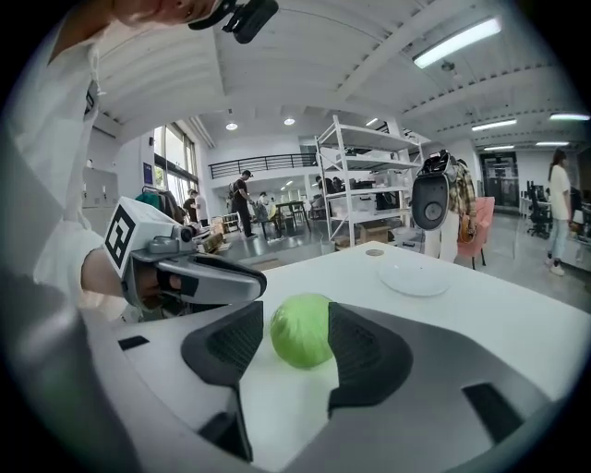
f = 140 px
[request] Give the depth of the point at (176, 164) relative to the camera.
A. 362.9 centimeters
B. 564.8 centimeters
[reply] A
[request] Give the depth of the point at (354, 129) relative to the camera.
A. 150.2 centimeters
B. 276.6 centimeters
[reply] A
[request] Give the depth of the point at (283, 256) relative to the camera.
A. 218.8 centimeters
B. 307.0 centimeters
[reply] A
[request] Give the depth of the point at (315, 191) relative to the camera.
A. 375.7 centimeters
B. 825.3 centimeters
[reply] B
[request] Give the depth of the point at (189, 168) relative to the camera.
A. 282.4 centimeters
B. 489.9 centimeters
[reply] B
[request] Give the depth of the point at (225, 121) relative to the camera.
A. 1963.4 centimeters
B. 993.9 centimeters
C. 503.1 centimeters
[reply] C
